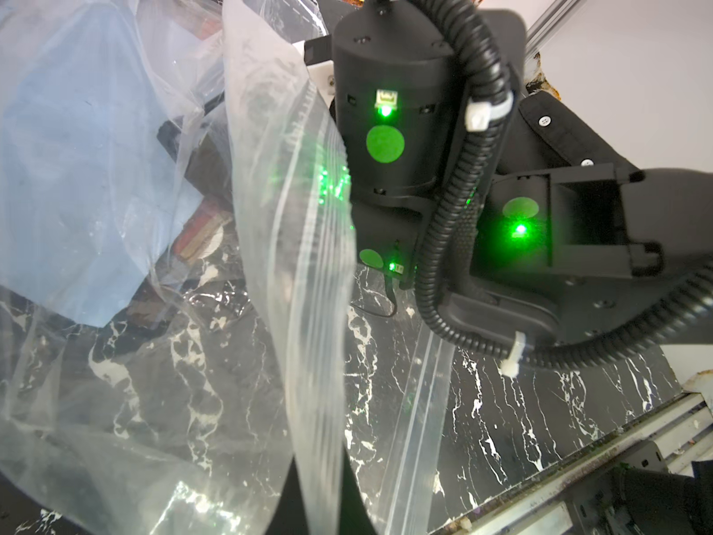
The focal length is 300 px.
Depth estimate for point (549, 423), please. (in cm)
Approximately 39.6 cm.
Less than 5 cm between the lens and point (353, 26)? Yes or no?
No.
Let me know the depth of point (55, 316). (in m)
I'd say 0.199 m.
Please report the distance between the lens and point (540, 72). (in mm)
It's about 713 mm away.
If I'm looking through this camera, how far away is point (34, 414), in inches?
The camera is 7.0 in from point (34, 414).
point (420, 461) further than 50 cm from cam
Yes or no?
No.
